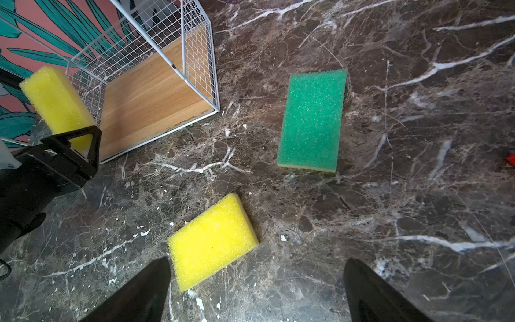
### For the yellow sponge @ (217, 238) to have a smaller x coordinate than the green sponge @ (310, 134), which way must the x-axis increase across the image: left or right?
right

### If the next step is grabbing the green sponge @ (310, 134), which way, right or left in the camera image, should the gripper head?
right

